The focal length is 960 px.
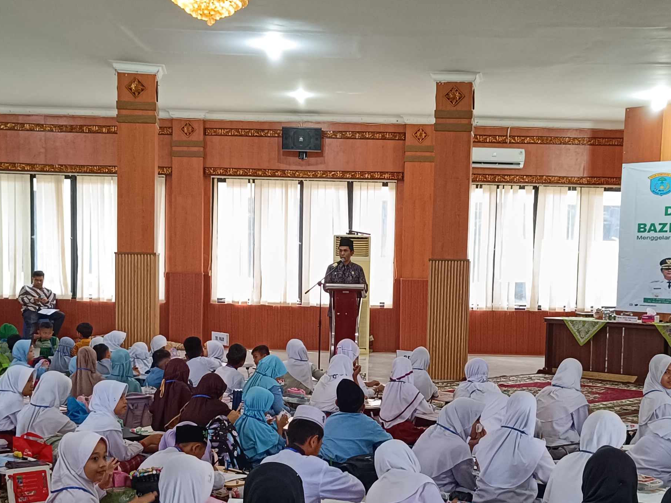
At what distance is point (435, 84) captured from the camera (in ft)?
39.7

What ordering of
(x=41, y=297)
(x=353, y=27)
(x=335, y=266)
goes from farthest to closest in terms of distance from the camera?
(x=41, y=297) → (x=335, y=266) → (x=353, y=27)

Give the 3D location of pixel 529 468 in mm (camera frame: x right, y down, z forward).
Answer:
(1120, 1248, 5413)

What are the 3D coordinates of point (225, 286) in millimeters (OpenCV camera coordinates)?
(-1729, 578, 15440)

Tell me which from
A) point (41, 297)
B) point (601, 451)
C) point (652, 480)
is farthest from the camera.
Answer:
point (41, 297)

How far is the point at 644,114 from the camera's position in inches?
531

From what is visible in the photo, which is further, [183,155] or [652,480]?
[183,155]

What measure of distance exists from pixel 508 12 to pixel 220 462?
505 centimetres

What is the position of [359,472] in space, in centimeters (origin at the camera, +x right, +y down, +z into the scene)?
(14, 131, 561)

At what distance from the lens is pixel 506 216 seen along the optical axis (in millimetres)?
15051

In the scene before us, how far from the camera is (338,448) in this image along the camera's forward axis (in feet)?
18.8

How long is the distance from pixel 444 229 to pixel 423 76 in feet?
6.62

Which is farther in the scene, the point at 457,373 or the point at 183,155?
the point at 183,155

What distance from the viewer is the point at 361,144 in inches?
598

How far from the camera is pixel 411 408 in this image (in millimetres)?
7635

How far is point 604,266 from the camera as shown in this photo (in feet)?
48.8

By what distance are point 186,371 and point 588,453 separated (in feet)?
12.2

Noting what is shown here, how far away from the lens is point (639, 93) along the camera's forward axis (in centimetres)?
1263

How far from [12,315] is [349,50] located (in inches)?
294

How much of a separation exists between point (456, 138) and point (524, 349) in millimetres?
4951

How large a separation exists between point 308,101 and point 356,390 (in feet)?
29.0

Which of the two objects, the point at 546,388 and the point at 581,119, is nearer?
the point at 546,388

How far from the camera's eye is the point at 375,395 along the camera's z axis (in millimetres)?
8843
